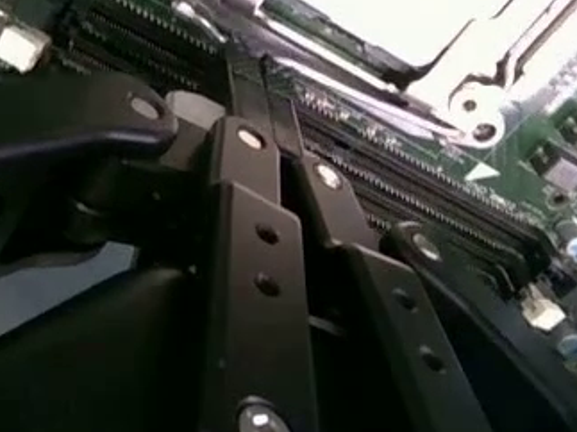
Need to know how much deeper the surface at (93, 168) is than the surface at (86, 406). Use cm. Answer: In this image, the surface at (93, 168) is behind the surface at (86, 406) by roughly 3.5 centimeters.
Distance, the surface at (86, 406) to the surface at (372, 272)? Use cm. Answer: The surface at (372, 272) lies at a distance from the surface at (86, 406) of about 4.5 centimeters.
Say the depth of the surface at (145, 181). Use cm. Answer: The depth of the surface at (145, 181) is 10.6 centimeters.
What's the depth to the surface at (413, 218)? Use cm. Answer: In camera coordinates, the surface at (413, 218) has a depth of 19.1 centimeters.
Looking at this photo, what's the depth of the surface at (372, 272)? Use cm. Answer: The surface at (372, 272) appears at a camera distance of 9.9 centimeters.
What's the range from the camera to the surface at (179, 199)? Use cm. Answer: Along the camera's viewing axis, the surface at (179, 199) is 11.1 centimeters out.
Tell me the distance from the viewpoint to the surface at (454, 413). Use cm. Answer: From the lens, the surface at (454, 413) is about 8.2 centimeters away.
Roughly how far is the surface at (413, 218) from the surface at (179, 199) in the actual scene? Use cm. Answer: The segment joining the surface at (413, 218) and the surface at (179, 199) has a length of 9.4 centimeters.
